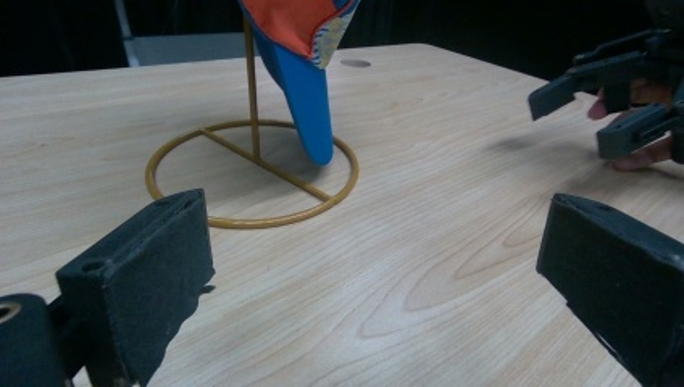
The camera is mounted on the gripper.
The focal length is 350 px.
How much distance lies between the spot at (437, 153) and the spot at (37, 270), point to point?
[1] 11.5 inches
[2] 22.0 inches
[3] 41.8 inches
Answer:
[1] 11.5 inches
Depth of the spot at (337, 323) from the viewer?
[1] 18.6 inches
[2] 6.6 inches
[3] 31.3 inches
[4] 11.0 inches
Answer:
[2] 6.6 inches
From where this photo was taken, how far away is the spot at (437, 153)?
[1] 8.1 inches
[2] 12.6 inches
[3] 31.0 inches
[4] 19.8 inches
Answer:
[2] 12.6 inches
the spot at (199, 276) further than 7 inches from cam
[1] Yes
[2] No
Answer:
[2] No
